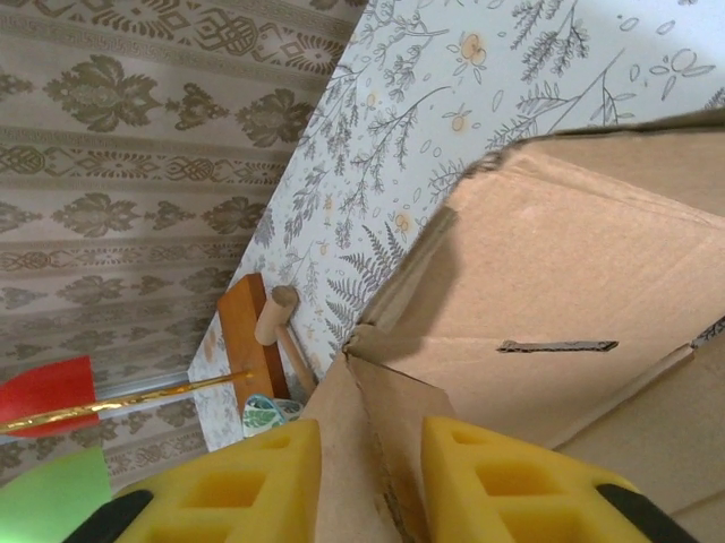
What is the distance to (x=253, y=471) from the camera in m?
0.071

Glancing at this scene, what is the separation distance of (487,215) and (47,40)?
328 millimetres

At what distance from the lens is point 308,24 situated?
33.7 centimetres

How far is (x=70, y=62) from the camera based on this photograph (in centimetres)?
29.4

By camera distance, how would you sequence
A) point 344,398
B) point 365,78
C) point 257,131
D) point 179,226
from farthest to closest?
point 179,226
point 257,131
point 365,78
point 344,398

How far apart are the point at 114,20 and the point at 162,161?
0.434 feet

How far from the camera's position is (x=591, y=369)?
16.3 centimetres

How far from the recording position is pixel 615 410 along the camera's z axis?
203mm

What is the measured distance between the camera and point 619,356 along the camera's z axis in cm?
16.3

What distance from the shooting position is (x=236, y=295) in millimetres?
531

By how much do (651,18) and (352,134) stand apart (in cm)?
21.2

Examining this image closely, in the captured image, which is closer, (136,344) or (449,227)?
(449,227)

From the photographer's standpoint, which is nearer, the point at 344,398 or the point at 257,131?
the point at 344,398

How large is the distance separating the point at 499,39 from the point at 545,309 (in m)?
0.185

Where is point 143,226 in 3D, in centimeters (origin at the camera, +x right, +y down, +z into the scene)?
(-23.4, -4.7, 46.3)

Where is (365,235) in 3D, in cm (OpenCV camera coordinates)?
(0.0, -2.8, 35.0)

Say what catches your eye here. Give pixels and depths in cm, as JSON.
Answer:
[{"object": "paper box", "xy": [565, 283], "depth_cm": 11.0}]

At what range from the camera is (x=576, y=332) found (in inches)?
5.26
